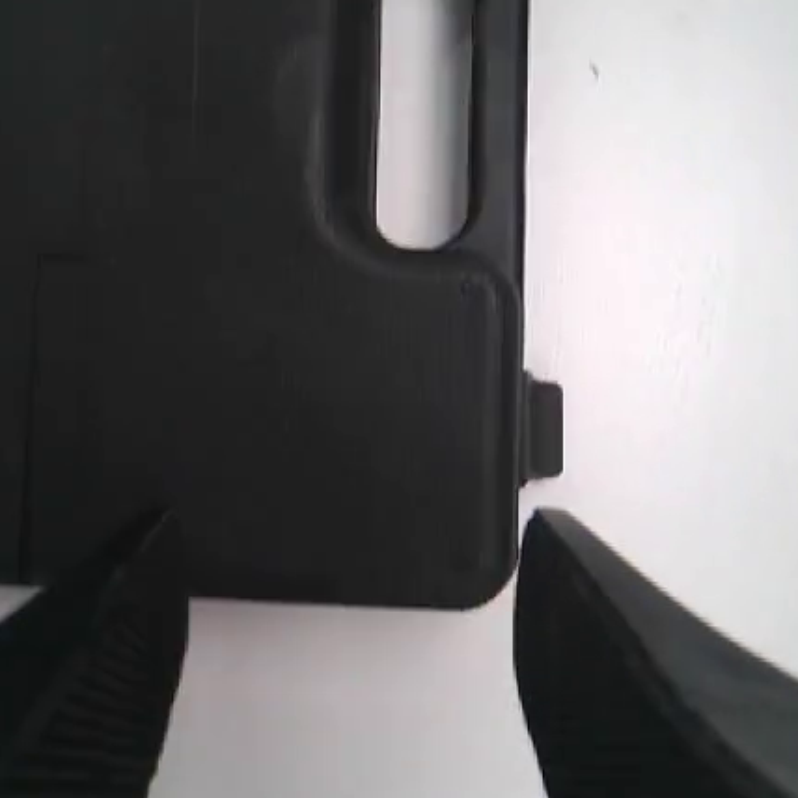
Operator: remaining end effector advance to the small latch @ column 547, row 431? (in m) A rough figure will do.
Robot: Approx. 0.13 meters.
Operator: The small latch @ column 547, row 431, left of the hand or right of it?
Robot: Right.
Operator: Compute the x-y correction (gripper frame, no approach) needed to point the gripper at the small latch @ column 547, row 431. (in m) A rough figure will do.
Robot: Right by 0.06 meters, down by 0.03 meters.
